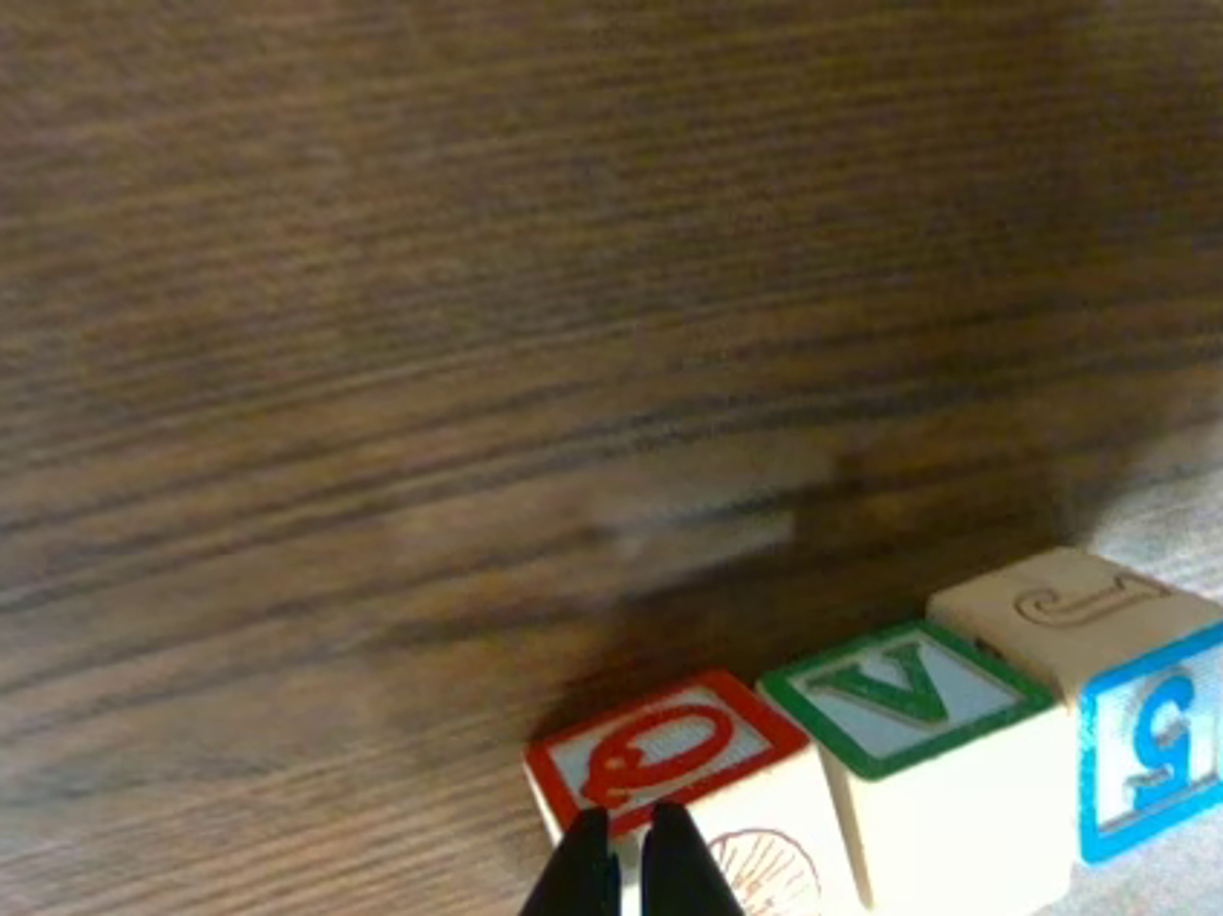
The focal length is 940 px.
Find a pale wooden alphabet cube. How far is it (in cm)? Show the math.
Location: (1140, 648)
Edge pixels: (1047, 552), (1207, 806)
Apparent size = √((1207 - 1047)² + (806 - 552)²) = 300 px
Physical size ≈ 4.1 cm
Distance from the camera = focal length × physical size / apparent size = 940 × 4.1 / 300 = 12.8 cm
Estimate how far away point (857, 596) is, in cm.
13.8
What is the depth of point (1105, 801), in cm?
12.4
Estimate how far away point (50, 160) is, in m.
0.090
